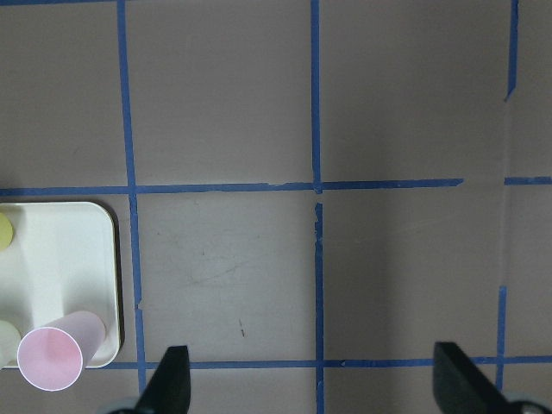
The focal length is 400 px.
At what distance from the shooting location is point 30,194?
20.53 inches

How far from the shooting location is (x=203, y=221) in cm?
52.1

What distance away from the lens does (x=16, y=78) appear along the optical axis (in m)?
0.506

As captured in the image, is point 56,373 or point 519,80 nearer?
point 56,373

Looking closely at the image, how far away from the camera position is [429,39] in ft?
1.612

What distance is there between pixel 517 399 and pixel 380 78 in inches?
18.37

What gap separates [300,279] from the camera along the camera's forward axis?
52.7 cm

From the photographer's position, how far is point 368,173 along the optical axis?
1.675 feet

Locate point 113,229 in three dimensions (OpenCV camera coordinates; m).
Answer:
(-0.215, 0.028, 0.521)

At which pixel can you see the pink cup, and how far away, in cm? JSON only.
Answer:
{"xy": [51, 359], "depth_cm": 46.8}

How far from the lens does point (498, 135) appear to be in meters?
0.503

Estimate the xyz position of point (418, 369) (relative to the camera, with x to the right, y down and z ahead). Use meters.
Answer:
(0.188, 0.216, 0.537)

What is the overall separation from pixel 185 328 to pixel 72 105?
32.3 centimetres

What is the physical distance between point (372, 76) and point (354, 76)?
0.074 ft

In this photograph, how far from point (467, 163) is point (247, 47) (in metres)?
0.314

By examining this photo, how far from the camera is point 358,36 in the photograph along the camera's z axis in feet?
1.616

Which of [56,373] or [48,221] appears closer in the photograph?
[56,373]
